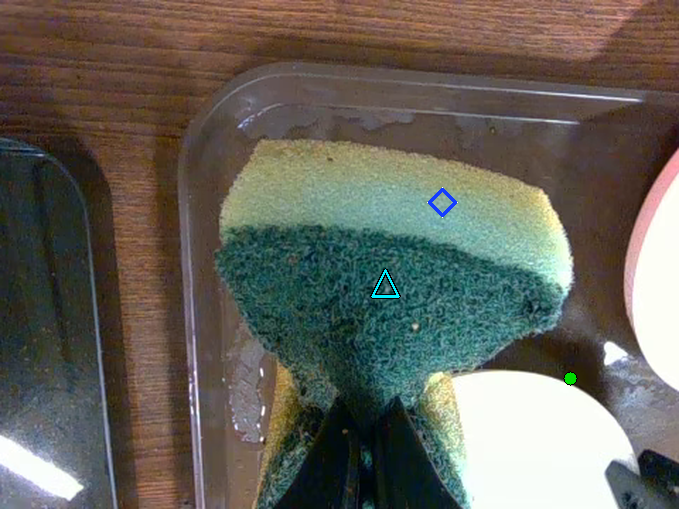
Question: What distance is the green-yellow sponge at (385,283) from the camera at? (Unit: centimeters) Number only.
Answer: 7.9

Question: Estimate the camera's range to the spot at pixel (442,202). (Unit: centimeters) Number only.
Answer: 7.7

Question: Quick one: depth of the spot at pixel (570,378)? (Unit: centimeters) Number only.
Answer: 25.2

